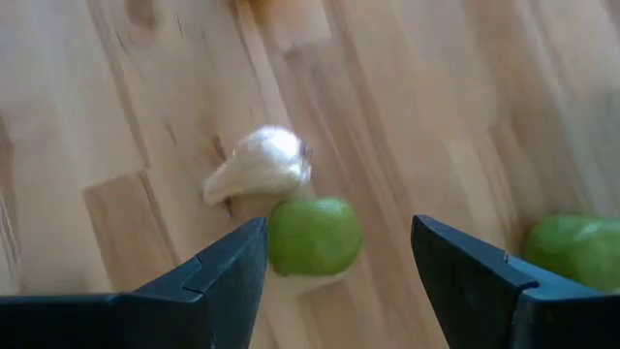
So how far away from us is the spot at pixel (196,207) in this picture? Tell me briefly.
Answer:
The depth is 18.9 centimeters.
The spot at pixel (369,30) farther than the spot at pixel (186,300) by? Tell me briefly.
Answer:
Looks like 14.8 centimeters.
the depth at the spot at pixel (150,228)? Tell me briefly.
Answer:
Roughly 18.7 centimeters.
